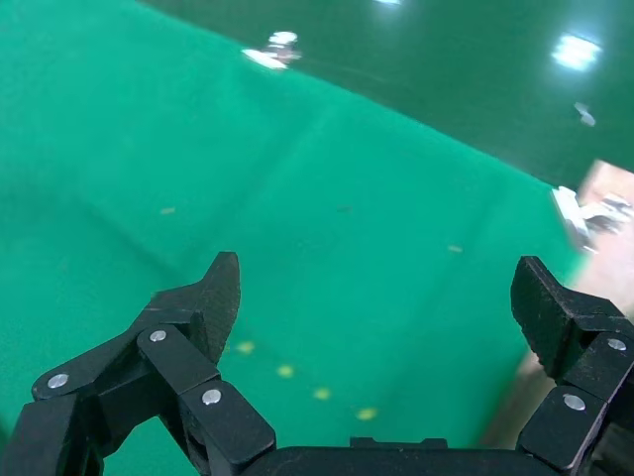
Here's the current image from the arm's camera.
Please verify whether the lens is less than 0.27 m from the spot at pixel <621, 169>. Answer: No.
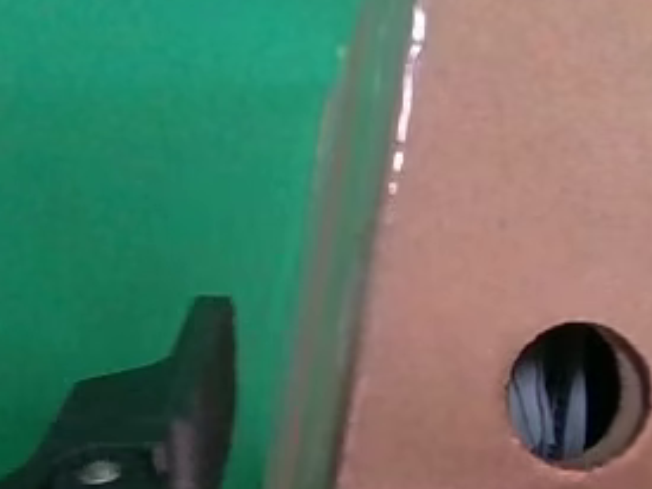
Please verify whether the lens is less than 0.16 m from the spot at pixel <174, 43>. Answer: No.
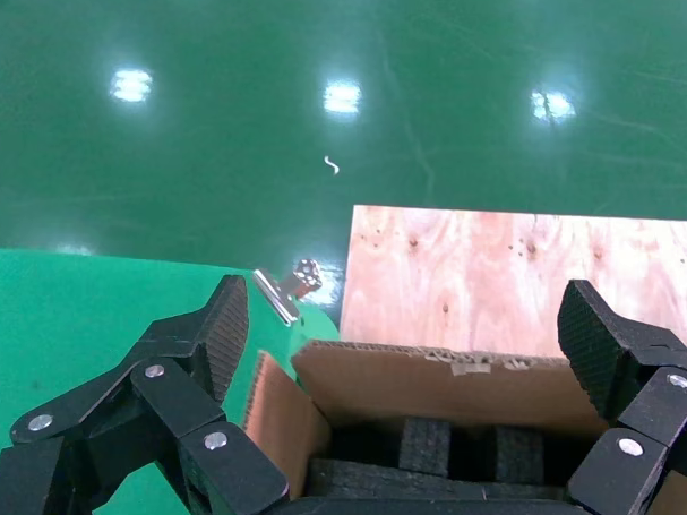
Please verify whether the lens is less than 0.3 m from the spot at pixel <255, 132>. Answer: No.
